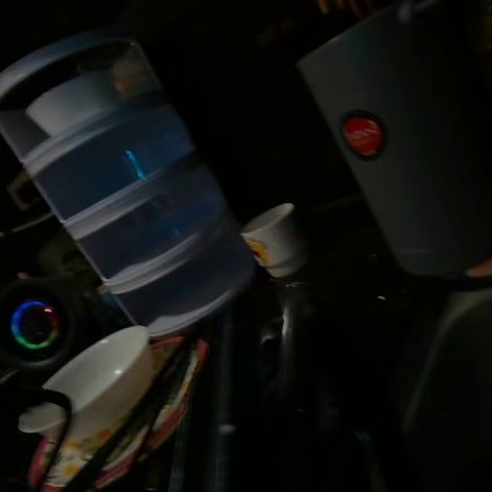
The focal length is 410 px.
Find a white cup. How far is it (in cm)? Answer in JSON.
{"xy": [275, 240], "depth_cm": 57.6}
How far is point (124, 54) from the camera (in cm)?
57.1
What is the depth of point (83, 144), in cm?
52.8
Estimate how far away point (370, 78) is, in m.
0.34
